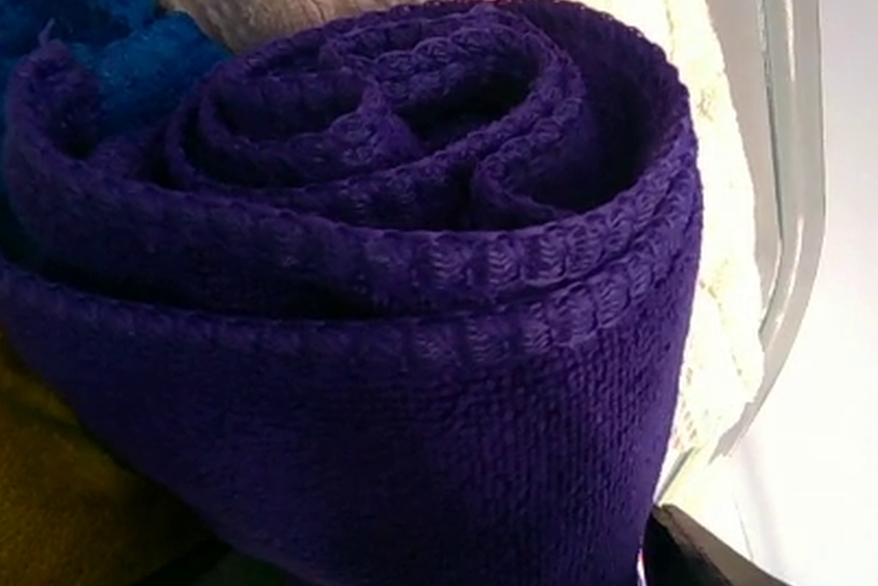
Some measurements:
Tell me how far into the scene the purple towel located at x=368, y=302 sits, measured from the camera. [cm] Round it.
7 cm.

